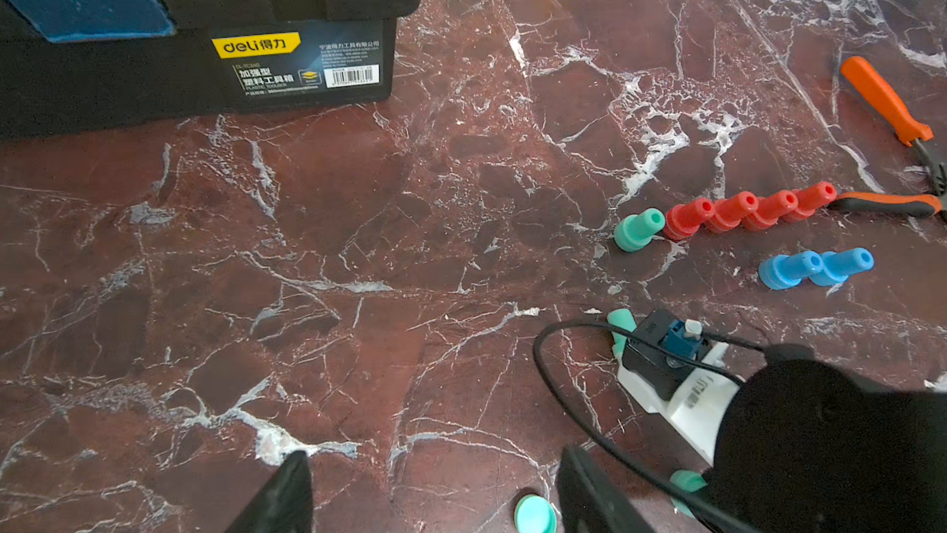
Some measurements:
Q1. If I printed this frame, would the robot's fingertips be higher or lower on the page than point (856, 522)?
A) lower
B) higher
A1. B) higher

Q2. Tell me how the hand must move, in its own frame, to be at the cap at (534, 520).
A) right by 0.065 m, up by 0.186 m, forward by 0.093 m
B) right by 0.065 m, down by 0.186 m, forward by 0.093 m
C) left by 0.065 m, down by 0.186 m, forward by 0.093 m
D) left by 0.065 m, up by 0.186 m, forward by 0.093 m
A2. B) right by 0.065 m, down by 0.186 m, forward by 0.093 m

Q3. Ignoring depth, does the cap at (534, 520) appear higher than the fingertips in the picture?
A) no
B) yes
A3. A) no

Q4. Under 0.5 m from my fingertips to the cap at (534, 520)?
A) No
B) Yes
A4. B) Yes

